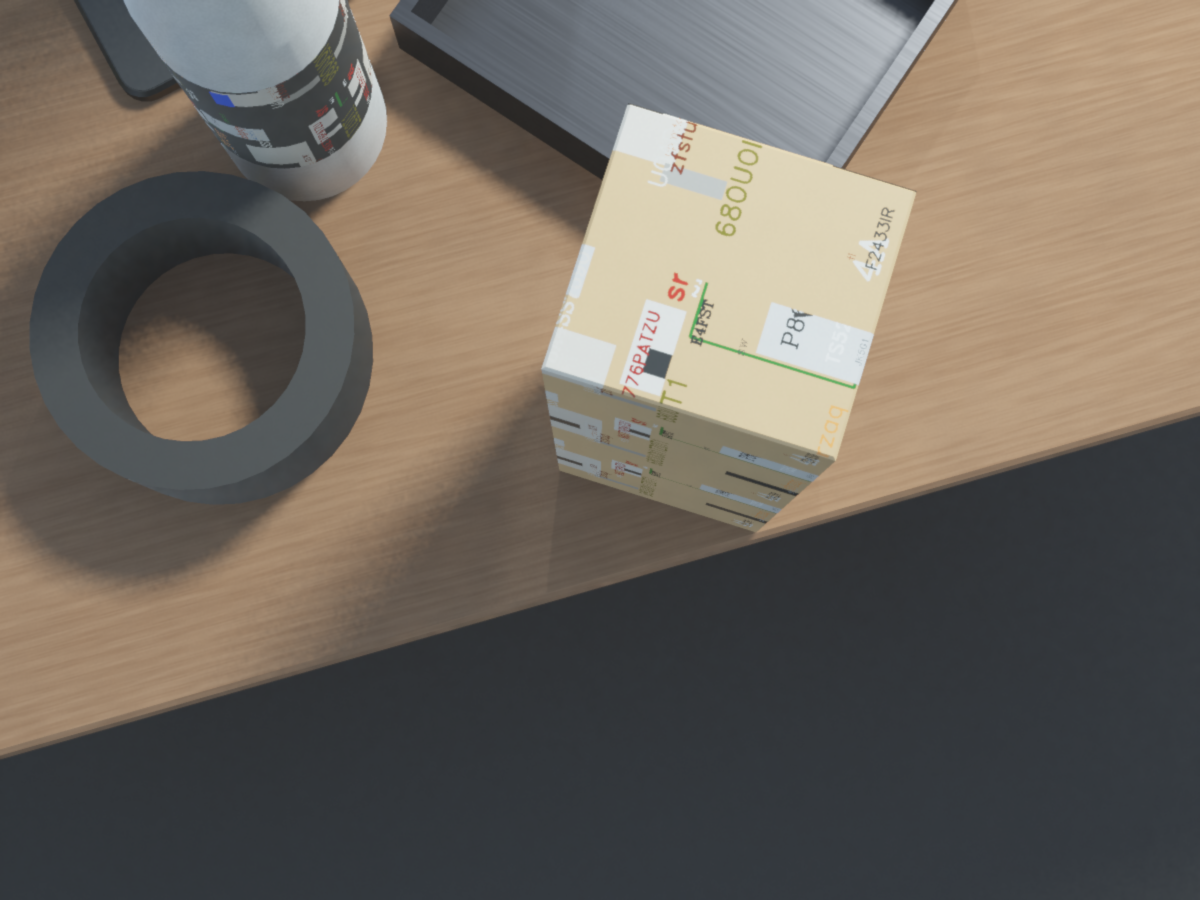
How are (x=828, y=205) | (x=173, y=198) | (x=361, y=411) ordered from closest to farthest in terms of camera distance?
(x=828, y=205) < (x=173, y=198) < (x=361, y=411)

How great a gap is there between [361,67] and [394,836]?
959mm

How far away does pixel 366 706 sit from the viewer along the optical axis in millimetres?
1409

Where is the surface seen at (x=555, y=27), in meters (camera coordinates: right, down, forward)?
(-0.016, -0.156, 0.619)

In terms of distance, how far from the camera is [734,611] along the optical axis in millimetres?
1420

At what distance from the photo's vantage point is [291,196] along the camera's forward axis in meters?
0.61

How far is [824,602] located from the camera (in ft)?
4.66

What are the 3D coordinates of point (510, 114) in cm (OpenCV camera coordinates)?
(-3.3, -12.2, 60.9)

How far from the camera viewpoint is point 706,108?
61.5cm

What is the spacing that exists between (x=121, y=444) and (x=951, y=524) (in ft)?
3.26

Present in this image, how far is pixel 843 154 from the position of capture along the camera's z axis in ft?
1.91

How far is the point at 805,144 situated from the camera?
613mm

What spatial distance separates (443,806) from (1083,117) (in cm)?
93.9

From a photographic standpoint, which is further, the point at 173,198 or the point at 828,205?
the point at 173,198

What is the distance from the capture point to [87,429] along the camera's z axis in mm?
553

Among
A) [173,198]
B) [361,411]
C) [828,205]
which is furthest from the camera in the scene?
[361,411]

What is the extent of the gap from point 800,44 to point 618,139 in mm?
233

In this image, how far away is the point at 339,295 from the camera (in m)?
0.56

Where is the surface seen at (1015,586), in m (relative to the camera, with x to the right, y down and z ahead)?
(0.354, 0.116, 1.423)

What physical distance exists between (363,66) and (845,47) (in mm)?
182

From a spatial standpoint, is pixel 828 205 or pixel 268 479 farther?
pixel 268 479

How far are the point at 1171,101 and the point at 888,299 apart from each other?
13.0 cm
